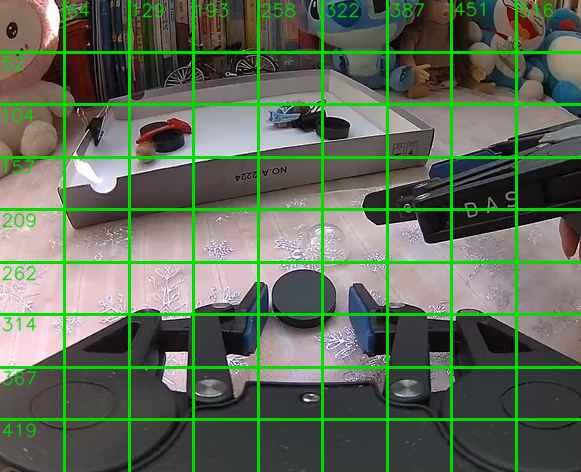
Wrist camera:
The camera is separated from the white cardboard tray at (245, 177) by 23.2cm.
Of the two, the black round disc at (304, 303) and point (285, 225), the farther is point (285, 225).
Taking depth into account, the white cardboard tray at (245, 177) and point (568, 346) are 23.8cm apart.
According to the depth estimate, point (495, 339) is 8.0cm from the camera.
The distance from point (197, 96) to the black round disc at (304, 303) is 33.1cm.
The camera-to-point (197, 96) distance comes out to 38.8cm.
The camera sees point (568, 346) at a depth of 13.7cm.
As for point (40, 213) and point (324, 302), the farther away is point (40, 213).
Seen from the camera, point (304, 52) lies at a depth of 49.3cm.
